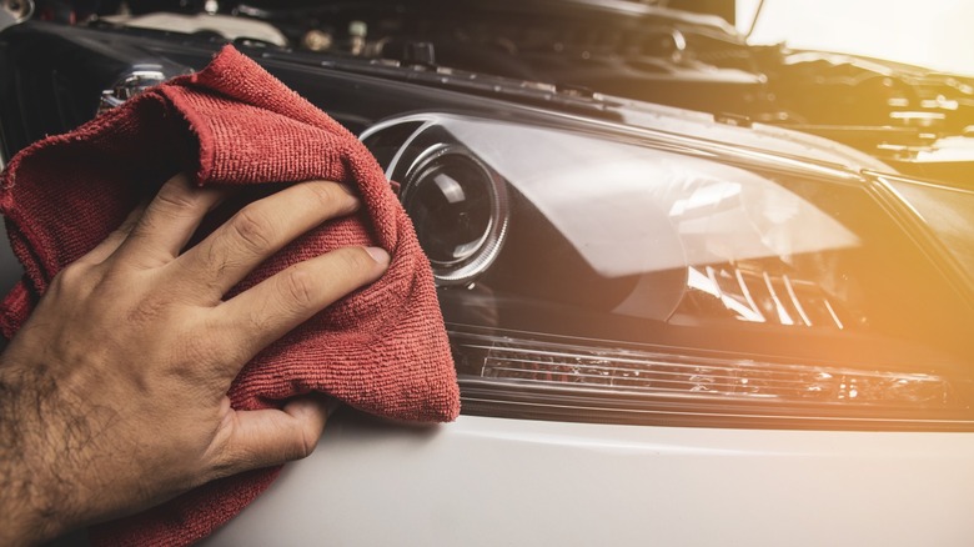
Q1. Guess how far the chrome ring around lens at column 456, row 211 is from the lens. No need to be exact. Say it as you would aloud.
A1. forty-three centimetres

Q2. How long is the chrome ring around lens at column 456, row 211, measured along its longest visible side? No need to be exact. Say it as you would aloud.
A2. eight centimetres

